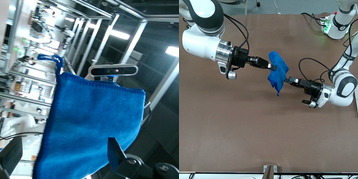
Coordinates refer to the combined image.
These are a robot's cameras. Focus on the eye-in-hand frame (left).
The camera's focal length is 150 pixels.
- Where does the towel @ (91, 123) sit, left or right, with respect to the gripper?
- right
